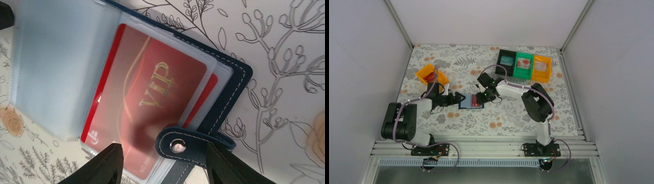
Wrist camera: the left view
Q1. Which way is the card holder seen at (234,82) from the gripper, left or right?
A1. Right

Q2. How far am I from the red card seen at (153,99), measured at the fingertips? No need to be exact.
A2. Around 3 centimeters

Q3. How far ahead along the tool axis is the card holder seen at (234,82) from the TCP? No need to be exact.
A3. Around 1 centimeter

